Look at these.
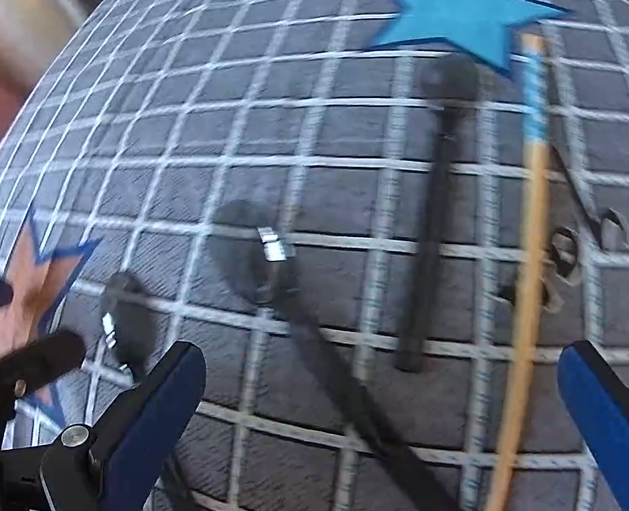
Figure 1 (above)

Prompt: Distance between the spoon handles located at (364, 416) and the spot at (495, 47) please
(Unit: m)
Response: 0.197 meters

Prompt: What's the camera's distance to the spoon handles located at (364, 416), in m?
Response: 0.141 meters

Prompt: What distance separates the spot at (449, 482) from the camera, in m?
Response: 0.123 meters

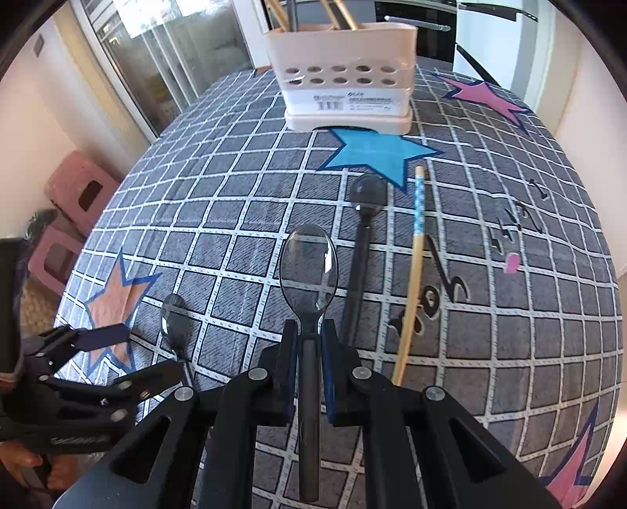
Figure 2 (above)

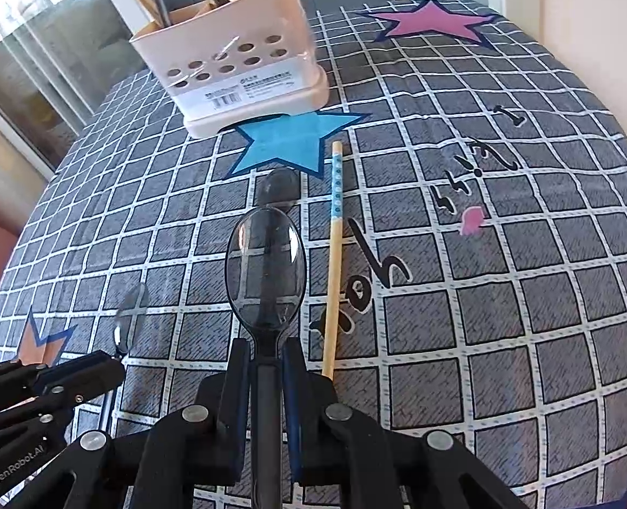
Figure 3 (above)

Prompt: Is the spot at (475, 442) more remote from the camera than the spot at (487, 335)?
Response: no

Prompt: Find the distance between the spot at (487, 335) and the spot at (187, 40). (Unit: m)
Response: 0.304 meters

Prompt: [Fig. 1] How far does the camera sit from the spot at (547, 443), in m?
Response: 0.118 meters

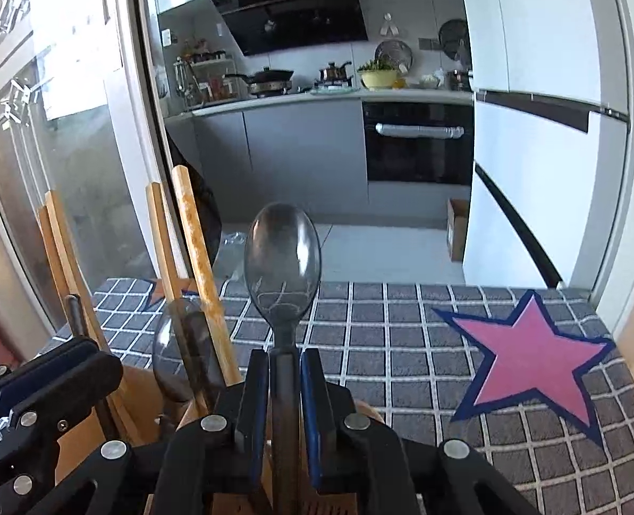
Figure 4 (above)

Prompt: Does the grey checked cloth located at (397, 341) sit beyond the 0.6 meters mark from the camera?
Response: no

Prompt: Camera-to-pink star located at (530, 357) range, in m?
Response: 0.279 meters

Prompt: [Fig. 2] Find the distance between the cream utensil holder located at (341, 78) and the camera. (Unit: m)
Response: 0.187 meters

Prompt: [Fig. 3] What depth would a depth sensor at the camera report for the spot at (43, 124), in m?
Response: 0.739 meters

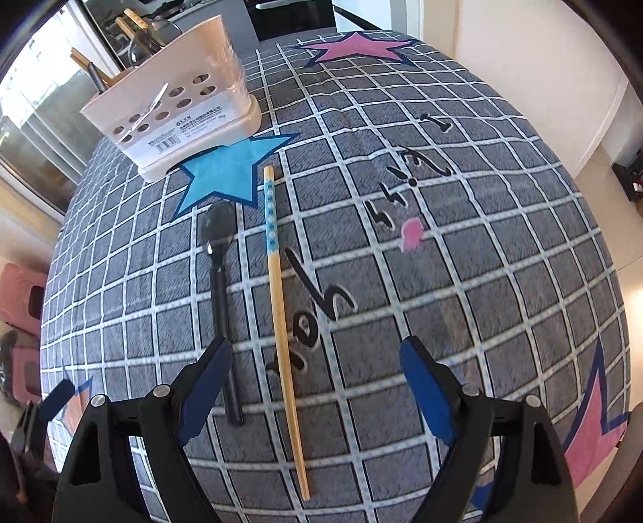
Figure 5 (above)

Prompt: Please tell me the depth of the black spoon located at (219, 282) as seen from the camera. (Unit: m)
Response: 0.159 meters

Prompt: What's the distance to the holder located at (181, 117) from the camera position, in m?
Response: 0.169 meters

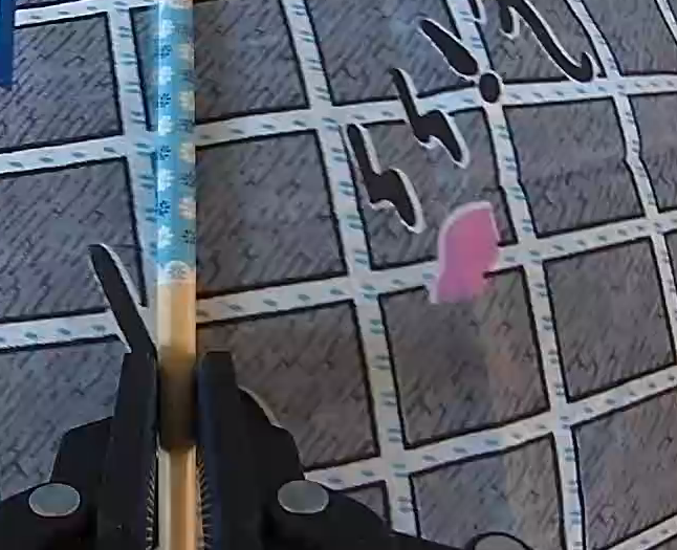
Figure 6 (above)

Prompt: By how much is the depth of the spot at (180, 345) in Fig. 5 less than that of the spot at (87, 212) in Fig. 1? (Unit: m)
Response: 0.077 meters

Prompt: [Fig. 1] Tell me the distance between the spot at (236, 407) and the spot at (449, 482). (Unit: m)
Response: 0.084 meters

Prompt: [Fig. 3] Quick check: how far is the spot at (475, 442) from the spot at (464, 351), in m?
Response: 0.048 meters

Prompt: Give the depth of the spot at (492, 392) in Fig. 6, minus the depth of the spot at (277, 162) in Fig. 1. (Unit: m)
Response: -0.059 meters

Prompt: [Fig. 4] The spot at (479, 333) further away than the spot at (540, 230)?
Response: no

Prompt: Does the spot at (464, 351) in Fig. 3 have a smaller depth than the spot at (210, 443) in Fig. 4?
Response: no

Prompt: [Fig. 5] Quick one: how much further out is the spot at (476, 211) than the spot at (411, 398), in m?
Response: 0.029 meters

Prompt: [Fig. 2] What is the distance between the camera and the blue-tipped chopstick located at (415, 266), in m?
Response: 0.158 meters

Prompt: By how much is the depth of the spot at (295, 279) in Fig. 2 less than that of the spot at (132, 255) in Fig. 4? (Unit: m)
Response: 0.498 meters

